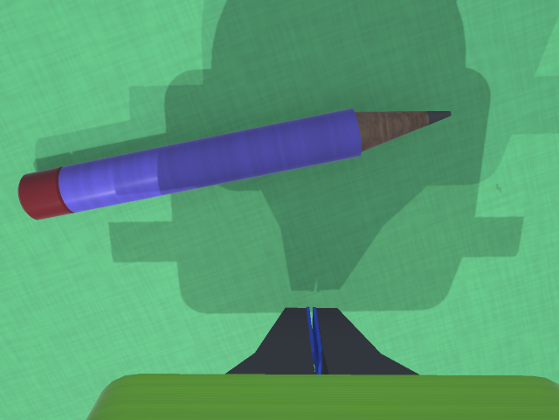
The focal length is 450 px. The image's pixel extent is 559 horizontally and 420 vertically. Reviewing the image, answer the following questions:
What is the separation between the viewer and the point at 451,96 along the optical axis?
14.4 centimetres

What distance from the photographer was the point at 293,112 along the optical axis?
5.67 inches

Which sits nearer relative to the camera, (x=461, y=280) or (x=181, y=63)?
(x=181, y=63)

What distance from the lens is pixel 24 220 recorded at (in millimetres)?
152

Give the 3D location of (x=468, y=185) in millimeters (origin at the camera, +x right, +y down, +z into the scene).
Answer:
(64, -8, 152)

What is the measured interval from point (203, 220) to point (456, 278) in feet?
0.30

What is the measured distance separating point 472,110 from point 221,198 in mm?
86

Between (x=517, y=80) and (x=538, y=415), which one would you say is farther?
(x=517, y=80)

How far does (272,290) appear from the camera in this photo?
0.16 metres

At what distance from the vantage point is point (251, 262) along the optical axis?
15.9 cm

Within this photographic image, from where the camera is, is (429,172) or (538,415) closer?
(538,415)

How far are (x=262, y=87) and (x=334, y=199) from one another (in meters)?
0.04

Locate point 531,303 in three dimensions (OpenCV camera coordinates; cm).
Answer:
(9.2, 3.4, 16.6)

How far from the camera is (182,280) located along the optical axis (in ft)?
0.53

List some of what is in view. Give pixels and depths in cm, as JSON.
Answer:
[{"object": "marker", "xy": [214, 160], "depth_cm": 13.3}]

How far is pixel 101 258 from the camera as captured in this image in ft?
0.52

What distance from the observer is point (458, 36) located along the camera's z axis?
5.45 inches

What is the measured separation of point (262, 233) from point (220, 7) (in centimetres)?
7.2
